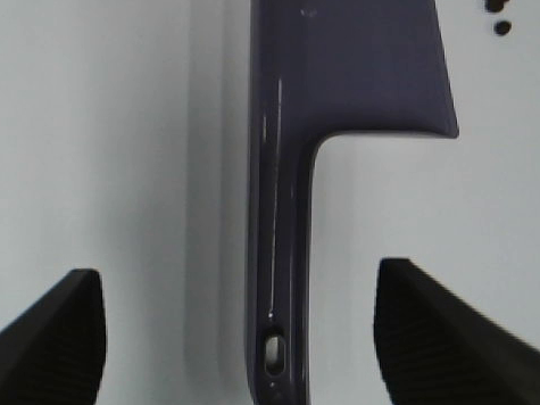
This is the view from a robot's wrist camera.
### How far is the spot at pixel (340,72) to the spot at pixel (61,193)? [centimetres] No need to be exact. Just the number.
16

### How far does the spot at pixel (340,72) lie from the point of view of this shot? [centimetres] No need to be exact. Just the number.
30

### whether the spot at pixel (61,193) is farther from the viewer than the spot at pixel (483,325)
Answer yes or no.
Yes

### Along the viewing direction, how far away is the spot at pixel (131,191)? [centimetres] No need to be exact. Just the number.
28

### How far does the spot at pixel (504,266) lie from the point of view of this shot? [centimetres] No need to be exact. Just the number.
33

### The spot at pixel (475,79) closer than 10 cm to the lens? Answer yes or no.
No

